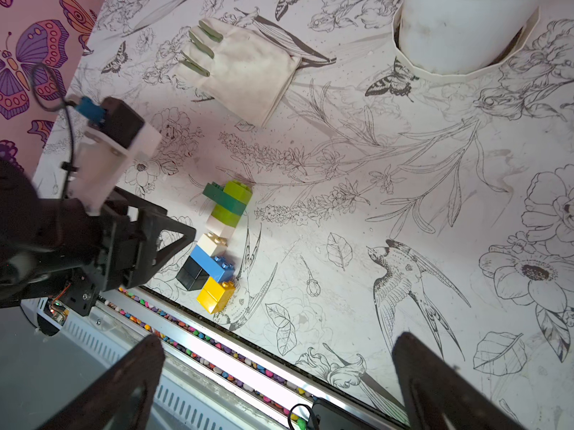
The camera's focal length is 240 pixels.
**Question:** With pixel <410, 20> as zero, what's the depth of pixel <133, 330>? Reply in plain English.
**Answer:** By about 11.0cm.

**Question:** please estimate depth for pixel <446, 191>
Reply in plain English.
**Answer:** 31.6cm.

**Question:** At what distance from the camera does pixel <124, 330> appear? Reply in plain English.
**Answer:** Maybe 40.7cm.

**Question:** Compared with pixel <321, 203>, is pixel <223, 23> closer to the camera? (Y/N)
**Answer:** N

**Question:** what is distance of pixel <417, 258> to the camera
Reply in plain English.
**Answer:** 31.2cm or so.

